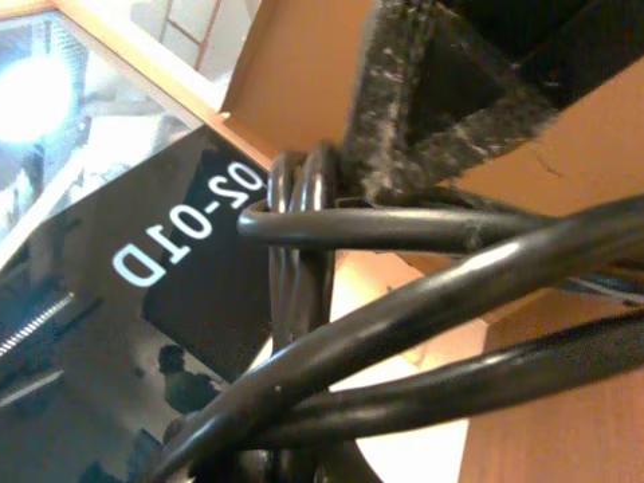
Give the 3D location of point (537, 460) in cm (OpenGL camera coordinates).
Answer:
(30.7, -31.4, -63.1)

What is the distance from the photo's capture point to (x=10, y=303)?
0.619 metres

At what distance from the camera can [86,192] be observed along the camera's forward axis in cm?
78.9

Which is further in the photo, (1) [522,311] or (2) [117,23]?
(2) [117,23]

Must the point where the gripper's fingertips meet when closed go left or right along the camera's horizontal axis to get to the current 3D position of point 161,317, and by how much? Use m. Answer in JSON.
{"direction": "left", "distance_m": 0.265}

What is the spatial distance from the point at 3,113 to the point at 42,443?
2.046 feet

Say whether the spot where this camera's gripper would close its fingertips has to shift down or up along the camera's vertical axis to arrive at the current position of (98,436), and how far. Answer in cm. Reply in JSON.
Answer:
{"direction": "down", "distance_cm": 23.4}

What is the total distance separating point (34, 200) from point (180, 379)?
0.404 meters

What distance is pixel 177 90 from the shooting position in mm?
1039

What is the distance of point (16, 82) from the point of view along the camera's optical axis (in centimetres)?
86.2

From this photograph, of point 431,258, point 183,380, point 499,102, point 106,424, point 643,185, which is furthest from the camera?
point 431,258

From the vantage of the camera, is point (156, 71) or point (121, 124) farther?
point (156, 71)

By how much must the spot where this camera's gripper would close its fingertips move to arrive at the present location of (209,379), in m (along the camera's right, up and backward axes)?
(-0.177, -0.190, -0.604)

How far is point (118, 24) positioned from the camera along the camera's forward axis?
104.6cm

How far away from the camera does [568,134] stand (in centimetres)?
75.3

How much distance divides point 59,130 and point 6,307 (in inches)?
15.61

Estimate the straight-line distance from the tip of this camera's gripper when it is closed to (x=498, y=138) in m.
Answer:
0.088

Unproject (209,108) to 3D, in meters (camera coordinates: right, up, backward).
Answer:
(-0.269, 0.319, -1.030)

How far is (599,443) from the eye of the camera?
1.856 ft

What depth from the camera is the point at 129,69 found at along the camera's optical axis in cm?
104.6

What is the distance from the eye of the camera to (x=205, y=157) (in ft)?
3.252

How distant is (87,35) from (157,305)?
0.760 metres

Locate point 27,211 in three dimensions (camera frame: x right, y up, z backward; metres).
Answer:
(-0.502, 0.051, -0.714)

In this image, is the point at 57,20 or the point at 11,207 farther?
the point at 57,20

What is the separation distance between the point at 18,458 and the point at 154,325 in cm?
25.0

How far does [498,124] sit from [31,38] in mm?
1175

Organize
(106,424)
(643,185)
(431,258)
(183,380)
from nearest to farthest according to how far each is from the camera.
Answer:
(106,424)
(183,380)
(643,185)
(431,258)
